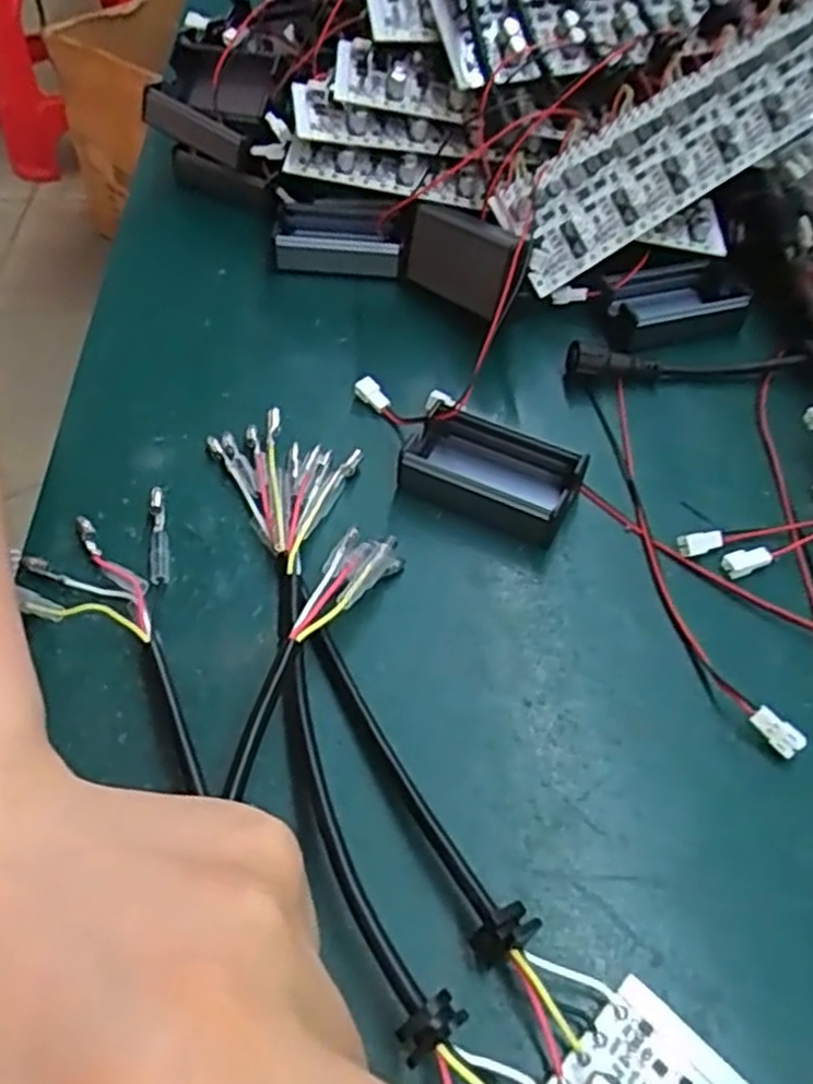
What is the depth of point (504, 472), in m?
0.249
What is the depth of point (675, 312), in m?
0.310
